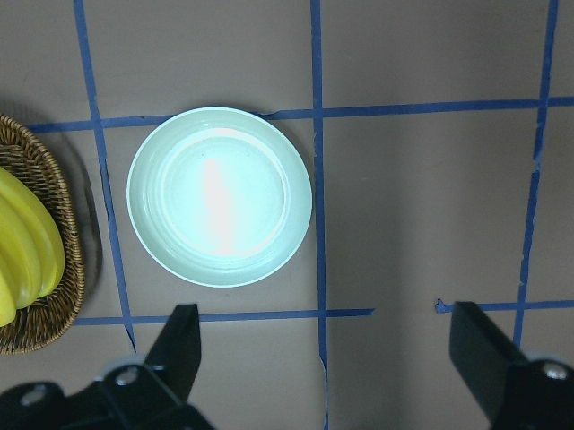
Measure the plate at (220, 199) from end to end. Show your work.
True size ≈ 19.7 cm
Opposite edges: (127, 197), (311, 197)
Size in pixels = 311 - 127 = 184 px
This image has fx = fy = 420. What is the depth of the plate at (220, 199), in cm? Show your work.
Distance = focal length × true size / size in pixels = 420 × 19.7 / 184 = 45.0 cm
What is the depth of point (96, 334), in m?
0.521
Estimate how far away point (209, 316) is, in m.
0.514
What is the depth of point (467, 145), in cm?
45.5
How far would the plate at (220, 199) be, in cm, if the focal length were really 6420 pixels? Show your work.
Distance = focal length × true size / size in pixels = 6420 × 19.7 / 184 = 687.4 cm
